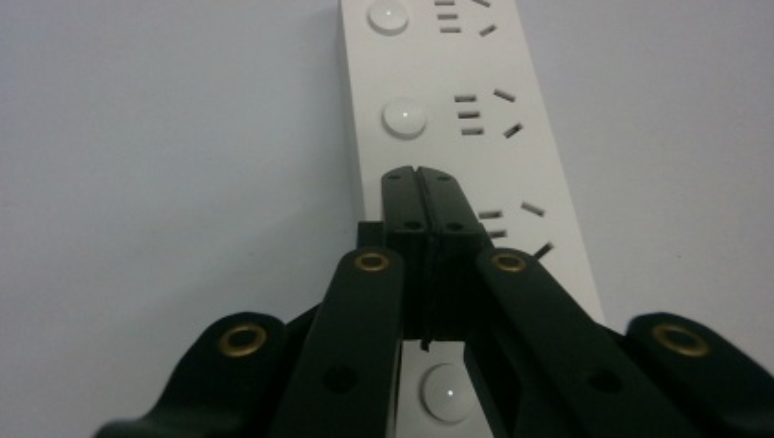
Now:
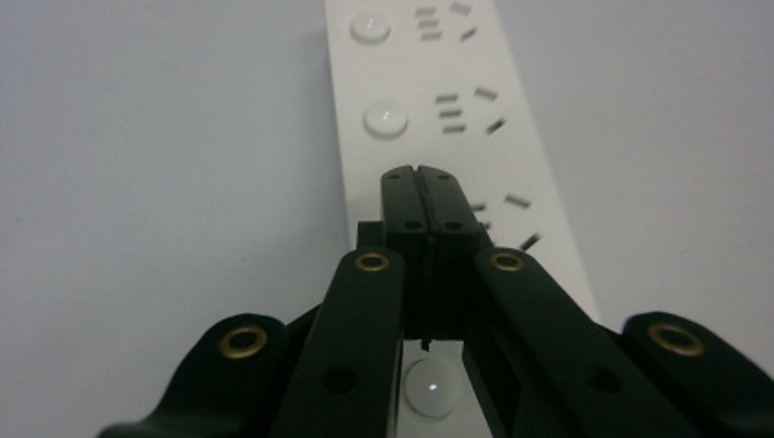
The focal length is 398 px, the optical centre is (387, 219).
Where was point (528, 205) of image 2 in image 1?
[543, 211]
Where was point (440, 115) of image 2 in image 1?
[459, 117]
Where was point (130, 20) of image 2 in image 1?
out of view
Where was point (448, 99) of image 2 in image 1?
[466, 100]
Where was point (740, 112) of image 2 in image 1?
[737, 122]
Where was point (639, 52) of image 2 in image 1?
[647, 55]
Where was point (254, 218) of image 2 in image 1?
[261, 209]
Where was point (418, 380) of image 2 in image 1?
[436, 385]
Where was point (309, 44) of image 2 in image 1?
[317, 25]
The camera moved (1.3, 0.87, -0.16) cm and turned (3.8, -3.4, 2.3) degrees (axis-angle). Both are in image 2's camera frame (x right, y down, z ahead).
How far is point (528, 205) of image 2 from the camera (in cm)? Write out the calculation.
In image 1: (543, 211)
Lens distortion: small
Without the rotation = (543, 211) rotated by (-3.8, 3.4, -2.3) degrees = (571, 231)
Shift in x = 571 - 528 = 43 px
Pixels from centre = 571 - 387 = 184 px
Depth = (focal length * move right - pixels from centre * move ahead) / shift = (398 * 1.3 - 184 * (-0.16)) / 43 = (517.4 - (-29.44)) / 43 = 546.84 / 43 = 12.7 cm
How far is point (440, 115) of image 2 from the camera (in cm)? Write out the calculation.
In image 1: (459, 117)
Lens distortion: small
Without the rotation = (459, 117) rotated by (-3.8, 3.4, -2.3) degrees = (479, 140)
Shift in x = 479 - 440 = 39 px
Pixels from centre = 479 - 387 = 92 px
Depth = (focal length * move right - pixels from centre * move ahead) / shift = (398 * 1.3 - 92 * (-0.16)) / 39 = (517.4 - (-14.72)) / 39 = 532.12 / 39 = 13.6 cm
